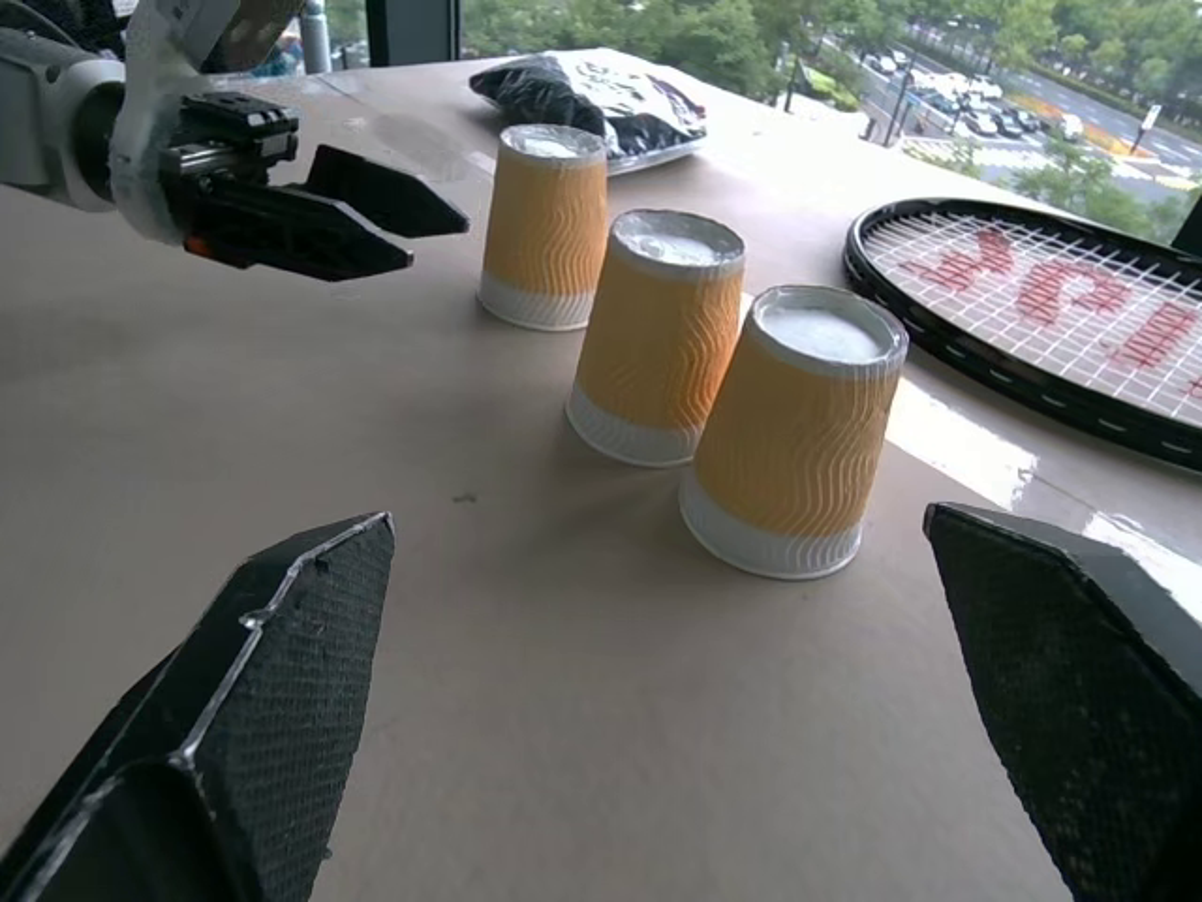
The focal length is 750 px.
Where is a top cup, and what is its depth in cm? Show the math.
Location: (545, 245)
Endpoints: (533, 328), (561, 127)
Apparent span = sqrt((561 - 533)**2 + (328 - 127)**2) = 203 px
Actual span ~ 9.6 cm
Distance = focal length * actual span / apparent span = 750 * 9.6 / 203 = 35.5 cm
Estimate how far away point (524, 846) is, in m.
0.181
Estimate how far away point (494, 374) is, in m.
0.340
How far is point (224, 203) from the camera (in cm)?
27.2
